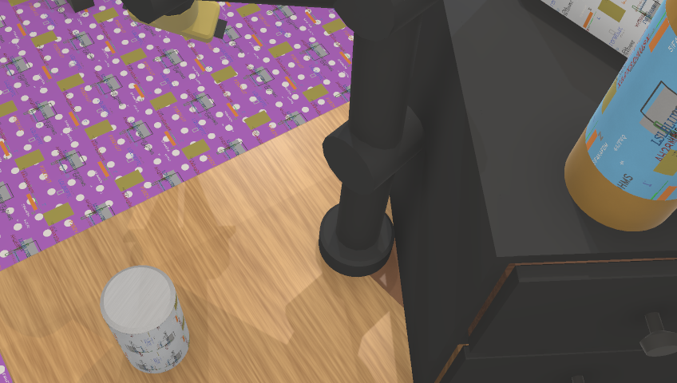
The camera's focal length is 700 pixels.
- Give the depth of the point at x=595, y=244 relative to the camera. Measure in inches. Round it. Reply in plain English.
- The point at x=595, y=244 sits about 18 inches away.
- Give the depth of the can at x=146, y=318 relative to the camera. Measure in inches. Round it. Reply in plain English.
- The can at x=146, y=318 sits about 24 inches away.
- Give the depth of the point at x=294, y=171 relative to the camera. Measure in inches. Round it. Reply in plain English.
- The point at x=294, y=171 sits about 33 inches away.
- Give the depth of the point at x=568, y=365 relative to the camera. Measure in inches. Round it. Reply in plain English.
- The point at x=568, y=365 sits about 24 inches away.
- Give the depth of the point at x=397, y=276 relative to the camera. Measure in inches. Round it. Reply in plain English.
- The point at x=397, y=276 sits about 31 inches away.
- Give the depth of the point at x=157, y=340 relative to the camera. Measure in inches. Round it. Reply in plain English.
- The point at x=157, y=340 sits about 25 inches away.
